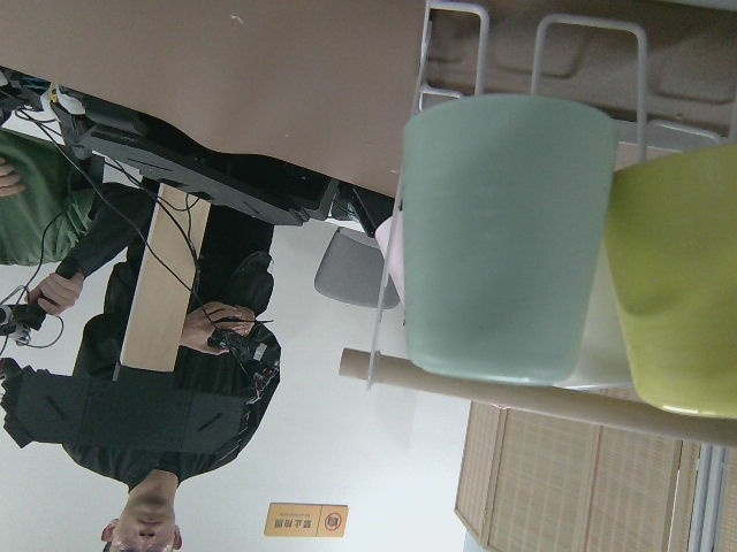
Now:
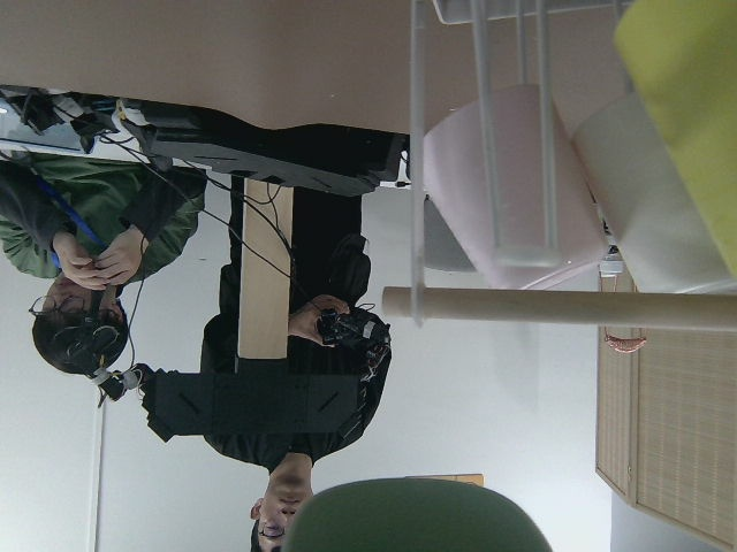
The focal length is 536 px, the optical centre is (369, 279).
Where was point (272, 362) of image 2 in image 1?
[157, 374]
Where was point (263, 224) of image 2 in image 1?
[173, 230]
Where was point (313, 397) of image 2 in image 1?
[196, 415]
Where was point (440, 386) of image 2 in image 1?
[319, 414]
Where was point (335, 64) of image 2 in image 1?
[297, 110]
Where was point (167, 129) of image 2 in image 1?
[106, 127]
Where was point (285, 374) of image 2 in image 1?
[168, 388]
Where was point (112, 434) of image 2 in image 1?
out of view
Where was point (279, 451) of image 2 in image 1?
[144, 467]
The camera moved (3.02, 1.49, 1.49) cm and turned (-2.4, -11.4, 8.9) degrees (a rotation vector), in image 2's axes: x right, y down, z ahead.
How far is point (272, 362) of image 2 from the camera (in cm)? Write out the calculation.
In image 1: (157, 374)
Lens distortion: small
Without the rotation = (157, 374) rotated by (2.4, 11.4, -8.9) degrees = (288, 368)
Disparity in x = 288 − 272 = 16 px
Pixels from centre = 288 − 369 = -81 px
Depth = (focal length × move right − pixels from centre × move ahead) / disparity = (536 × 3.02 − (-81) × 1.49) / 16 = (1618.72 − (-120.69)) / 16 = 1739.41 / 16 = 108.7 cm
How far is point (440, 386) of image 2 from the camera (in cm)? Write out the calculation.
In image 1: (319, 414)
Lens distortion: small
Without the rotation = (319, 414) rotated by (2.4, 11.4, -8.9) degrees = (445, 389)
Disparity in x = 445 − 440 = 5 px, too small to triangulate
Depth by eye ≈ 255.5 cm
